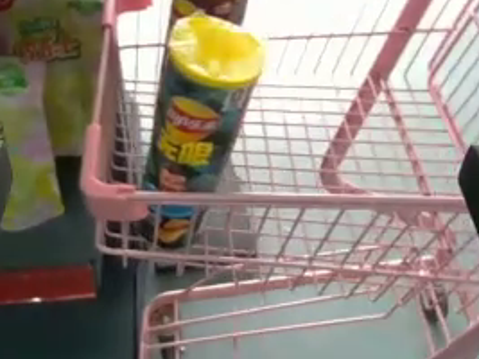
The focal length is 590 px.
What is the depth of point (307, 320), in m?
1.209
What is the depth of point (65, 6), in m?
0.690
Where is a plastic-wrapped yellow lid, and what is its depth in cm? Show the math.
Pixel: (216, 49)
Endpoints: (171, 38), (261, 68)
Span in the image = sqrt((261 - 171)^2 + (68 - 38)^2) = 95 px
True span: about 6.6 cm
Distance = focal length * true span / span in the image = 590 * 6.6 / 95 = 41.0 cm
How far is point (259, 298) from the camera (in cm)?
122.3
